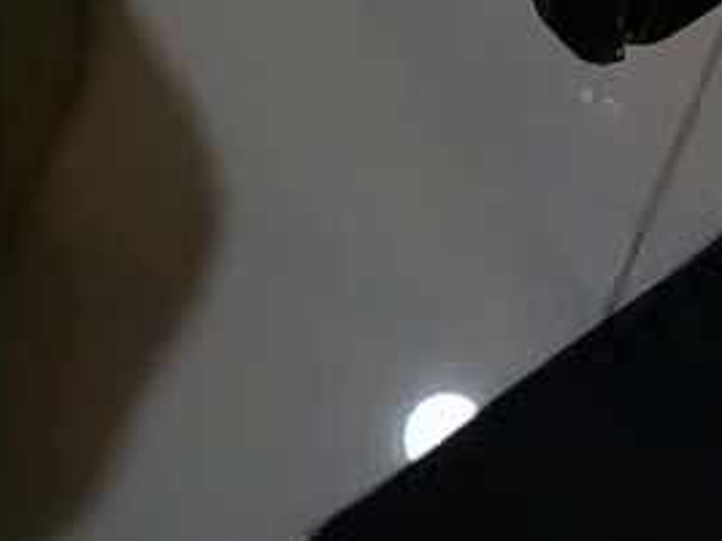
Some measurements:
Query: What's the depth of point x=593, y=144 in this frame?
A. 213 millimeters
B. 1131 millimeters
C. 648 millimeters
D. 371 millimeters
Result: C. 648 millimeters
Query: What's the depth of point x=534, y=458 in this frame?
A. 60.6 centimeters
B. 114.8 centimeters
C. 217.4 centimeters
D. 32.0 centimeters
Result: A. 60.6 centimeters
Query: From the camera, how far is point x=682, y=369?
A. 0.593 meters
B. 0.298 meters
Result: A. 0.593 meters
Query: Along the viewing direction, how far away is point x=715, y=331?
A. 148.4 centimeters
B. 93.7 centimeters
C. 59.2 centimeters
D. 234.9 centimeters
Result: C. 59.2 centimeters
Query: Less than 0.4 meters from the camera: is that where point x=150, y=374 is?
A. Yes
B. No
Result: B. No
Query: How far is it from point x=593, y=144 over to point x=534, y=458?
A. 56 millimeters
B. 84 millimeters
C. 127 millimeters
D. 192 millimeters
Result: D. 192 millimeters
